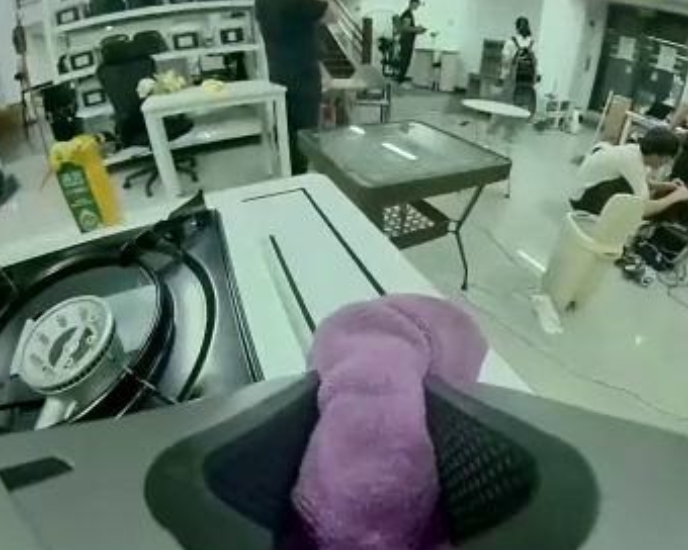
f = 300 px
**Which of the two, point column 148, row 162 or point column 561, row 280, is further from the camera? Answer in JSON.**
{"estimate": "point column 148, row 162"}

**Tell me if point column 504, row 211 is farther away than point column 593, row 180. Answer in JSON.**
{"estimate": true}

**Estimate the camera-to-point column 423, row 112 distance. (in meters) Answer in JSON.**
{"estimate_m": 4.23}

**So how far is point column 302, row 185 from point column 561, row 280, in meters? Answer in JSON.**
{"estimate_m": 1.30}

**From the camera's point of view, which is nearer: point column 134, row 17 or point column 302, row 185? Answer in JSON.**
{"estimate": "point column 302, row 185"}

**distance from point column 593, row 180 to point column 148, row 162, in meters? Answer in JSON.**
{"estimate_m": 3.84}

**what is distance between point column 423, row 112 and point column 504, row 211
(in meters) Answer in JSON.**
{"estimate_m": 3.09}

